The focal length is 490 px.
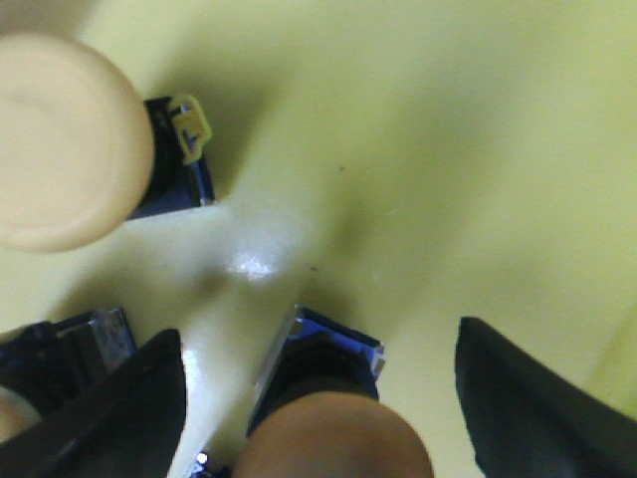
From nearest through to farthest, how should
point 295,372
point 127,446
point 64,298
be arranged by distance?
point 127,446 → point 295,372 → point 64,298

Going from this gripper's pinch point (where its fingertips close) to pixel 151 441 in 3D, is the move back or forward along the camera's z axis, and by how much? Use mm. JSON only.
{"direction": "back", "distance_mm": 24}

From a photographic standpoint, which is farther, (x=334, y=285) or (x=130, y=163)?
(x=334, y=285)

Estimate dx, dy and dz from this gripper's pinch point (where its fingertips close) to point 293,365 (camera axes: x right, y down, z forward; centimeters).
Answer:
(-0.8, 0.2, 0.5)

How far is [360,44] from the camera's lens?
159 millimetres

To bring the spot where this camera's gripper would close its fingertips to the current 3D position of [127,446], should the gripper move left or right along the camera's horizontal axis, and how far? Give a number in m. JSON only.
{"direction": "left", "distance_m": 0.034}

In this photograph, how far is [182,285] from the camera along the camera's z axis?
0.16 metres

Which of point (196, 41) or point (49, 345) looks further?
point (196, 41)

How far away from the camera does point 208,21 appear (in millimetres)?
158

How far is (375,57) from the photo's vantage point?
15.9cm

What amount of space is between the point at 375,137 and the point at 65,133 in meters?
0.10

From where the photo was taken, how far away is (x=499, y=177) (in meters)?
0.16

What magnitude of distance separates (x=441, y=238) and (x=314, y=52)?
0.241 ft

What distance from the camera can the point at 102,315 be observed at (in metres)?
0.14

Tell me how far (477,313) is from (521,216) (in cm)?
3.5

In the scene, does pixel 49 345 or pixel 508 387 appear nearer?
pixel 508 387

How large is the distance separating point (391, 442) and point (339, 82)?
0.12m

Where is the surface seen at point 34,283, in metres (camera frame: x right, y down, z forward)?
(-0.092, 0.017, 0.157)

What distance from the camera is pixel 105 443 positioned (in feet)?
0.25

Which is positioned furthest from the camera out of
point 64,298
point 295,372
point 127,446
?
point 64,298

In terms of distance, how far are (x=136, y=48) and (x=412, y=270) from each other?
0.374ft

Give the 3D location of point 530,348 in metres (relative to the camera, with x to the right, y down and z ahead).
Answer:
(0.068, 0.039, 0.160)

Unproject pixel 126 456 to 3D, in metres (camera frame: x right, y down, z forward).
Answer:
(-0.033, 0.039, 0.083)

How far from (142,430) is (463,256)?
0.11 m

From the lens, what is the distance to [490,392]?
97 millimetres

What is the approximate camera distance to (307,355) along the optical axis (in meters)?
0.13

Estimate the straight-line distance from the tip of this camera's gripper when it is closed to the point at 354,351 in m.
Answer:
0.02
